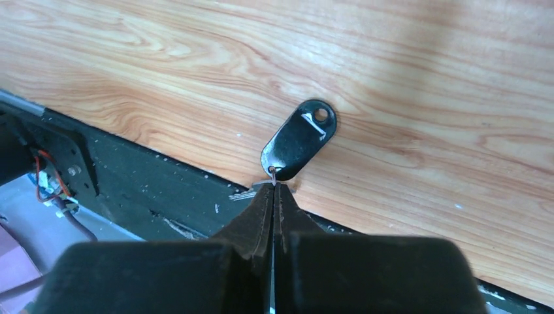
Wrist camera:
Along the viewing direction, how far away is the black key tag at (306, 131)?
Around 14.1 cm
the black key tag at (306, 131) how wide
Around 2.3 cm
